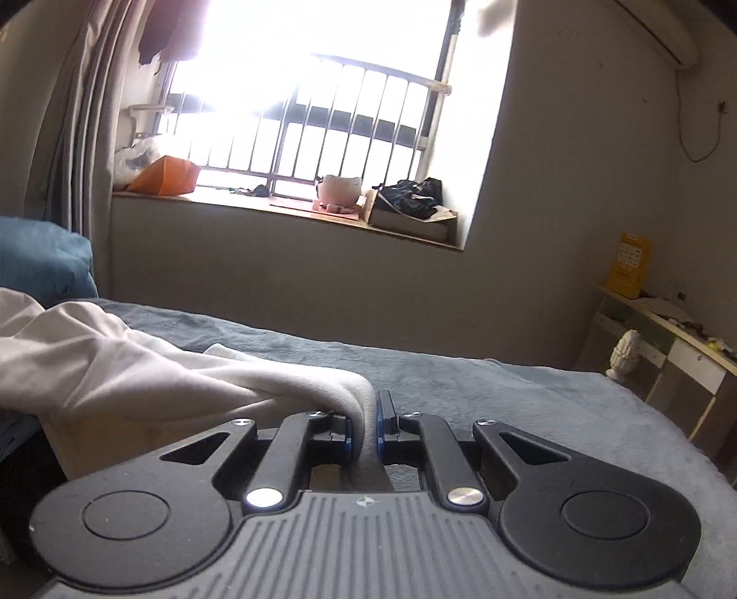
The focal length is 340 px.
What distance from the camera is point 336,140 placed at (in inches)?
67.45

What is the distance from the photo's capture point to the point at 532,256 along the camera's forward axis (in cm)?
128.0

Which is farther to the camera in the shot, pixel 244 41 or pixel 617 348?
pixel 244 41

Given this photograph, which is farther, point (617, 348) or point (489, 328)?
point (489, 328)

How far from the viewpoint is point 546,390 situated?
1.972 ft

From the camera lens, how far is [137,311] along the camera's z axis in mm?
527

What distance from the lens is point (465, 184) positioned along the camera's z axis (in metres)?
1.333

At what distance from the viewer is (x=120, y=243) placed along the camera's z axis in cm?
108.1

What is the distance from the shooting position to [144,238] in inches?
43.16

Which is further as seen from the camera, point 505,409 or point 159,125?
point 159,125

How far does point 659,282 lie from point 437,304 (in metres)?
1.202

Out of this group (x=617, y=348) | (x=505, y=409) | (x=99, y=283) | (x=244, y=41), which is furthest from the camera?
(x=244, y=41)

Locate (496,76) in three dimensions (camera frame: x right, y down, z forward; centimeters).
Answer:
(53.8, -99.5, 109.1)

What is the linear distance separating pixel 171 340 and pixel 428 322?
3.347ft

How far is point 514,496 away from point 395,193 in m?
1.485

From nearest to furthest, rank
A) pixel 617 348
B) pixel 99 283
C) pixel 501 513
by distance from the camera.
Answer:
pixel 501 513 → pixel 617 348 → pixel 99 283

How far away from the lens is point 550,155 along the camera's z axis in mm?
1139

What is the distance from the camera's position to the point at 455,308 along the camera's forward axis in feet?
4.364

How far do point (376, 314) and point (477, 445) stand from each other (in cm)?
122.5

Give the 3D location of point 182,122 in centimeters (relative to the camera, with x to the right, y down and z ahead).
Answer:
(-105.7, -111.4, 153.5)

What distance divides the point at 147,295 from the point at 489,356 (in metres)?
1.442

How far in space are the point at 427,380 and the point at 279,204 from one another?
112.8 centimetres

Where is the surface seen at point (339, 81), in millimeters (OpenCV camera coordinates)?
(-148, -1310, 1590)
